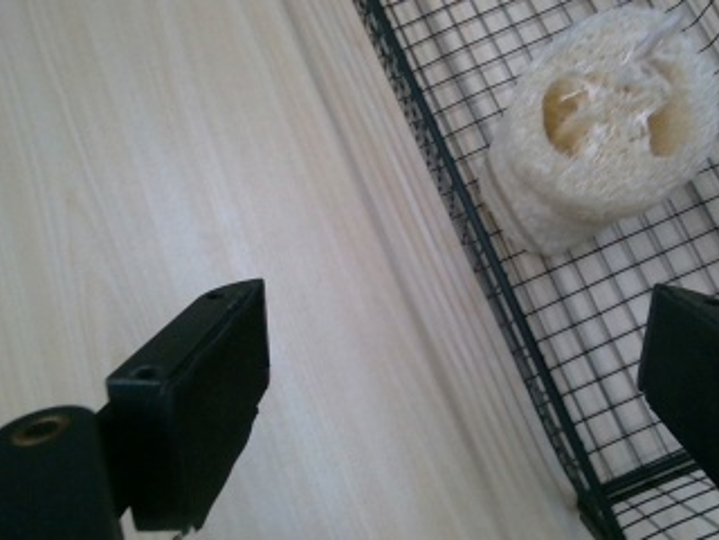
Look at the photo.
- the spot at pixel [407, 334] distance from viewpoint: 22.3 cm
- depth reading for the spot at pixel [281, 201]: 24.4 cm
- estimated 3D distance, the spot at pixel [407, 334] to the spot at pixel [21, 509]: 18.0 cm
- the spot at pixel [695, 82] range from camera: 13.7 cm
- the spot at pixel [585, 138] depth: 14.6 cm
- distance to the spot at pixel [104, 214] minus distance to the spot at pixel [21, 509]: 20.8 cm
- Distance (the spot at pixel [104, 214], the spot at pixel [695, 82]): 26.1 cm
